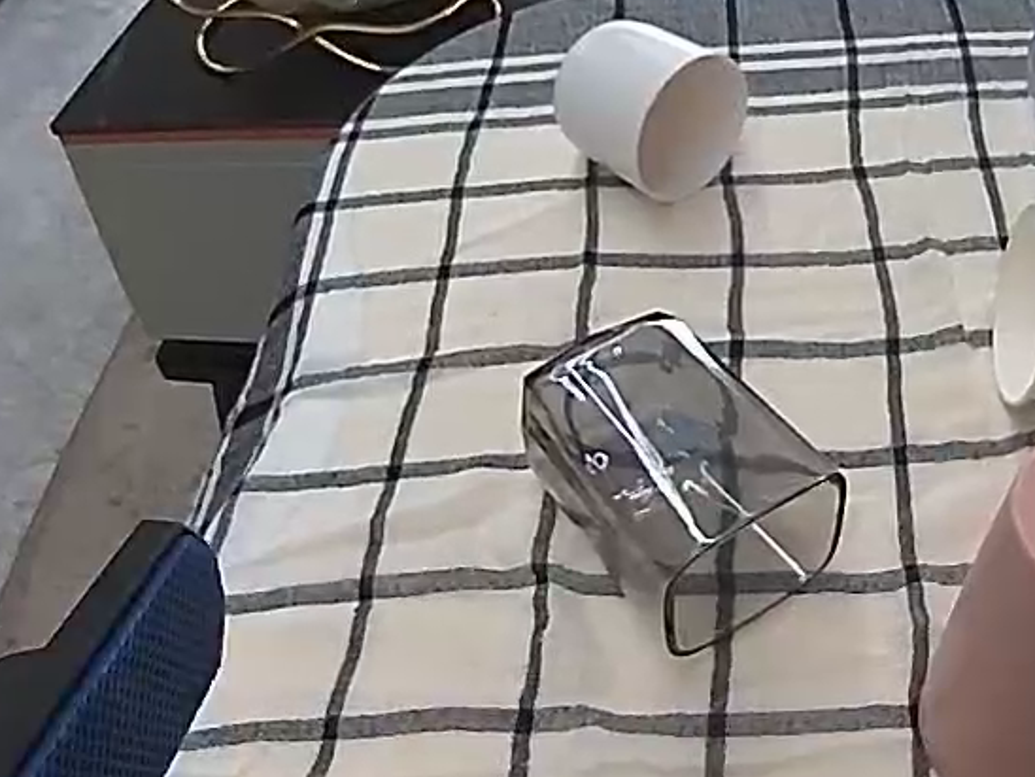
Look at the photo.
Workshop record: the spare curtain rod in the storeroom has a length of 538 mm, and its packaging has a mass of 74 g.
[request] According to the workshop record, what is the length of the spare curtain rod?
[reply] 538 mm
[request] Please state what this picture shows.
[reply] The picture shows a transparent grey glass vessel and a white cup lying on their sides on a checked cloth.
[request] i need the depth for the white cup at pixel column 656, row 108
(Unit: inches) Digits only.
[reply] 18.6
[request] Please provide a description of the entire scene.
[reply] A cream cloth with dark grid lines covers a surface on which a transparent, smoky grey vessel and a white cup lie on their sides. A dark-topped grey piece of furniture with a looped, light-coloured cord on it stands at the upper left, and a dark blue textured object appears at the lower left. A pale object and a pinkish object are partly visible along the right edge.
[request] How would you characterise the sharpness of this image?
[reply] Somewhat soft, with limited fine detail
